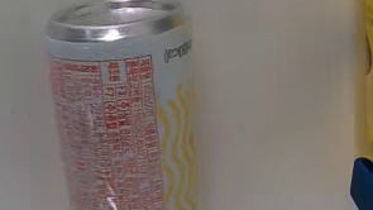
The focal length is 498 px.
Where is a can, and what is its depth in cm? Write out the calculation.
Pixel: (127, 183)
Endpoints: (67, 186), (197, 177)
Apparent size = sqrt((197 - 67)**2 + (186 - 177)**2) = 130 px
Real size ~ 4.7 cm
Distance from the camera = focal length * real size / apparent size = 498 * 4.7 / 130 = 18.0 cm
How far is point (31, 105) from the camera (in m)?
0.203
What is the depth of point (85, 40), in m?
0.155
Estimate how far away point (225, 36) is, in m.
0.220
